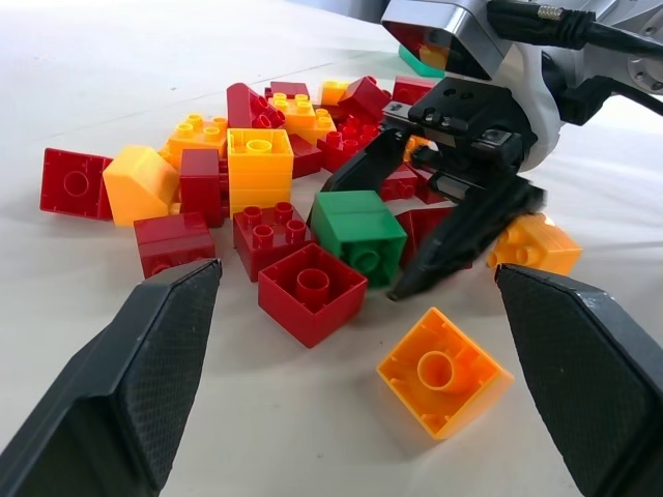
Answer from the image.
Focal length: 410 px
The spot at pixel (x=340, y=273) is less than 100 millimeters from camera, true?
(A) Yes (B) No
B
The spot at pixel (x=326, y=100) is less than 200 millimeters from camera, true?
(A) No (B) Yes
A
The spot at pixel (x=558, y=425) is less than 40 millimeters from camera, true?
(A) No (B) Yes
A
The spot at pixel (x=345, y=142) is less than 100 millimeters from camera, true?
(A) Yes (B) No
B
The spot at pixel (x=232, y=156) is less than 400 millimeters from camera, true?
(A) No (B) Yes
B
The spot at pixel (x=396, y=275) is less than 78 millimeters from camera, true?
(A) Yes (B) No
B
